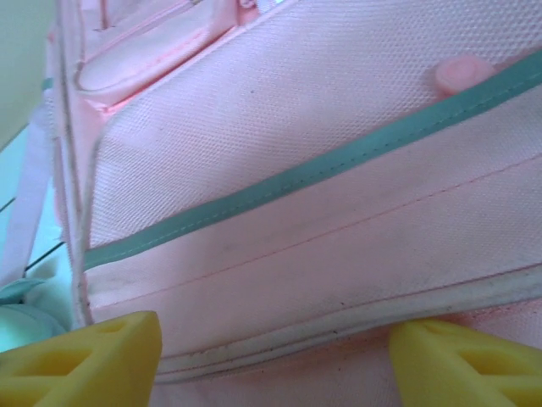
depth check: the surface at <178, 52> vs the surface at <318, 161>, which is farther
The surface at <178, 52>.
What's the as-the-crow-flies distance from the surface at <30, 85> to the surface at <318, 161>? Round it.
44 cm.
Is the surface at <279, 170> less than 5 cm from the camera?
No.
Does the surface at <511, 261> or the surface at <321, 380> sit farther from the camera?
The surface at <321, 380>.
